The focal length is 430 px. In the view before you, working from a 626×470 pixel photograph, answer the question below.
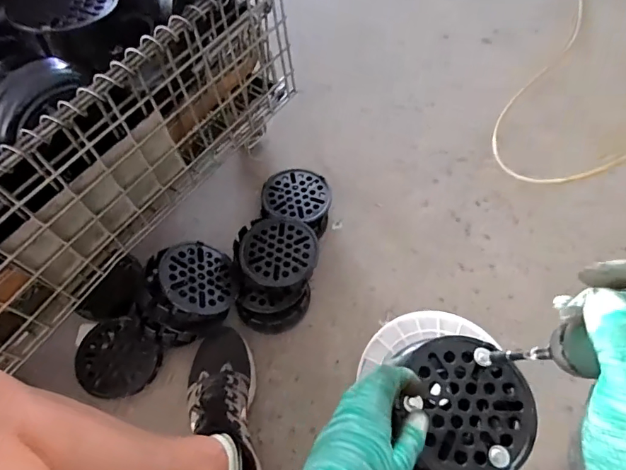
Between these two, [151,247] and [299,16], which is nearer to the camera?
[151,247]

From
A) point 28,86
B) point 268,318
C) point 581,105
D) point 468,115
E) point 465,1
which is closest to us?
point 28,86

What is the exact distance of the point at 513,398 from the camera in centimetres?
43.1

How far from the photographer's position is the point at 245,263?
721mm

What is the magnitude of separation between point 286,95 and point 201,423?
564mm

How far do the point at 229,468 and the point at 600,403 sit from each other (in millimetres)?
476

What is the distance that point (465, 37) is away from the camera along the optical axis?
109.3 cm

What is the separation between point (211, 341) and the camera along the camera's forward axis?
723mm

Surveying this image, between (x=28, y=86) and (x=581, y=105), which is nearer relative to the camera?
(x=28, y=86)

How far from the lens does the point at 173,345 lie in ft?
2.367

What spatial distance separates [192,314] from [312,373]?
232 millimetres

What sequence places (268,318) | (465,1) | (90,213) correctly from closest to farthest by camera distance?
1. (90,213)
2. (268,318)
3. (465,1)

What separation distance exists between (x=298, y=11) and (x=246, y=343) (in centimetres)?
78.3

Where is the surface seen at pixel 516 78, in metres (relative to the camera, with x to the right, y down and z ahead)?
(0.495, -0.379, 1.046)

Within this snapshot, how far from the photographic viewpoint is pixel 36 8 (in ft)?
1.753

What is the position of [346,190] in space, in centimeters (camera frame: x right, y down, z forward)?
(7.0, -9.1, 88.6)

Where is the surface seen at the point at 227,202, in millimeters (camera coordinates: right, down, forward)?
(-174, -66, 877)

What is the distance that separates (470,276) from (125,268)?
637 mm

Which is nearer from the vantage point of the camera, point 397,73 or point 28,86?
point 28,86

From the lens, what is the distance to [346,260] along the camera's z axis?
2.729 ft

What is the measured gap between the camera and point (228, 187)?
2.919 feet

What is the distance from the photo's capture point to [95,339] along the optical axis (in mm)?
729

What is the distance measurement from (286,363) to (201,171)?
0.358 metres
